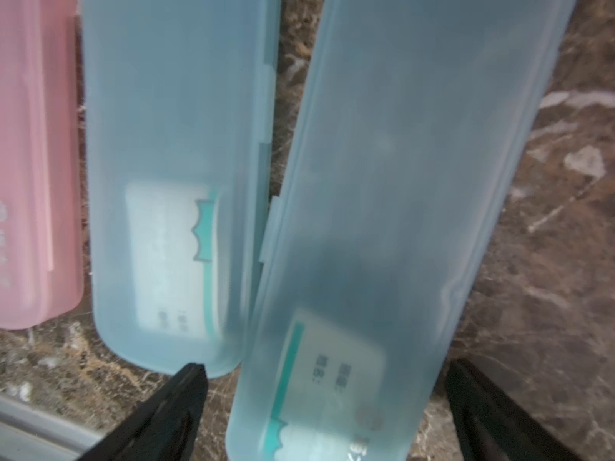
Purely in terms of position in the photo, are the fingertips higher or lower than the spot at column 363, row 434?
higher
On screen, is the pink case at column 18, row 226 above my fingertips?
yes
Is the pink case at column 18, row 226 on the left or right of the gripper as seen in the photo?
left
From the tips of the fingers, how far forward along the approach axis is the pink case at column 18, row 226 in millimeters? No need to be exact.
39
